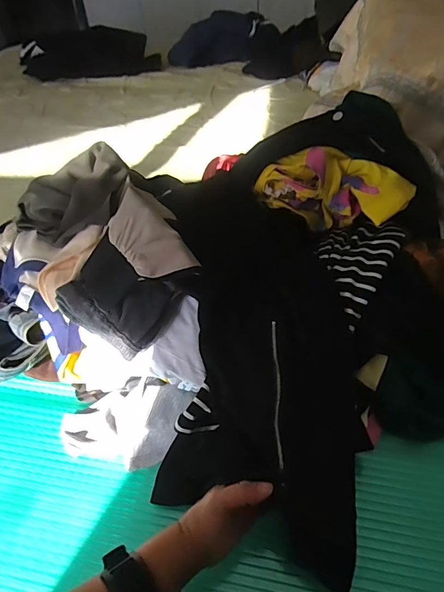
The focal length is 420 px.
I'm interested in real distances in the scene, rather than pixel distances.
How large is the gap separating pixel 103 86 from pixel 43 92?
223 mm

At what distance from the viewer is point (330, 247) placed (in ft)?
1.928

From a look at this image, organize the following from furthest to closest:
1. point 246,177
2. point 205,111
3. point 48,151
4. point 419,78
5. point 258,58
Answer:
point 258,58, point 205,111, point 48,151, point 419,78, point 246,177

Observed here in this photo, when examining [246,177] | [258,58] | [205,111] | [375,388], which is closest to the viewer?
[375,388]

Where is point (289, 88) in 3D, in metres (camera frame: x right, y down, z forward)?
(0.224, -0.684, 1.370)

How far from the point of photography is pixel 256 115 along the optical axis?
4.185ft

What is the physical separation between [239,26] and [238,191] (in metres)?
1.216

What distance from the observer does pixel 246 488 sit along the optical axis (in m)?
0.404

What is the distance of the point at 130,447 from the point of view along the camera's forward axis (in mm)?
558

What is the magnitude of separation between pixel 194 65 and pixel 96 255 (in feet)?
4.300

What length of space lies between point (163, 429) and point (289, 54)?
138.5cm

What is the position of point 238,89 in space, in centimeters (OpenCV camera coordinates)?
(5.5, -71.0, 142.7)

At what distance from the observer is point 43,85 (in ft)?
5.080

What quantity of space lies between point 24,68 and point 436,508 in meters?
1.850

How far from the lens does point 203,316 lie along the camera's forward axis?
0.512 meters

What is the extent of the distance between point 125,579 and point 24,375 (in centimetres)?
38.1

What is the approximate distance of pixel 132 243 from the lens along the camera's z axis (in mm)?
474

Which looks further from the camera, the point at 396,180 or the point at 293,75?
the point at 293,75

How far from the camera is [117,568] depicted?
0.386 m

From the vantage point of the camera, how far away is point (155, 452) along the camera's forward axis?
557 mm

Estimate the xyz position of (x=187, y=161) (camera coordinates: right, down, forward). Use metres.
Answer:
(-0.095, -0.378, 1.165)

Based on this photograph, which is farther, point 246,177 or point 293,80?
point 293,80
